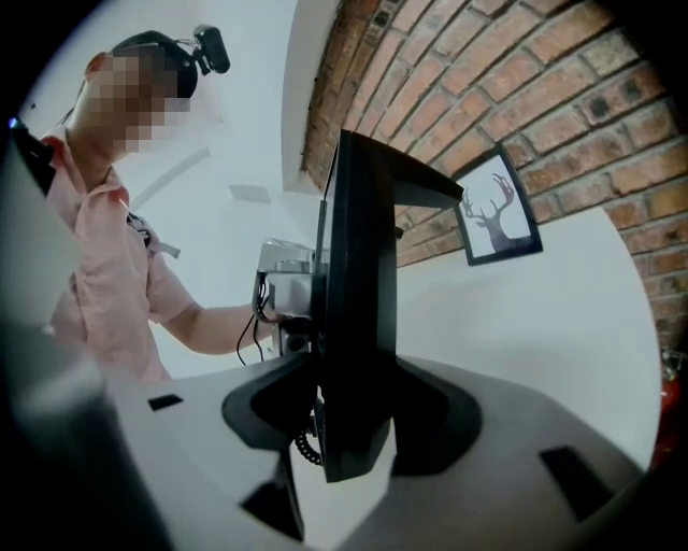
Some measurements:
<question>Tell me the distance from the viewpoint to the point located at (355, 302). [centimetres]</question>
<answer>roughly 8.2 cm</answer>
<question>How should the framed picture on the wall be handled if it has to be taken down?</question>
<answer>Hold it by both sides of the frame and lift it gently, without pressing on the front.</answer>
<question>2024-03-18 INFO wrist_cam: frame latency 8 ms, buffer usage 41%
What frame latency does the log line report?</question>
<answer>The log line reports a frame latency of 8 ms.</answer>
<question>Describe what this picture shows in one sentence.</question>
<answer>A fisheye view shows a person in a pale pink shirt with a device strapped to their head, standing near a dark upright object, with a brick wall and a framed deer picture in the background.</answer>
